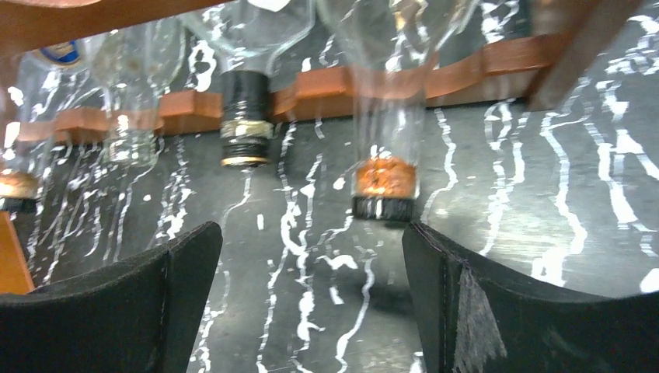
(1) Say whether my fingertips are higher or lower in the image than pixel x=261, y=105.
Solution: lower
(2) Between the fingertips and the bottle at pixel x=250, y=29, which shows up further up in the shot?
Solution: the bottle at pixel x=250, y=29
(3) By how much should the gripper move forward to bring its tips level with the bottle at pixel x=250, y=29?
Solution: 11.7 cm
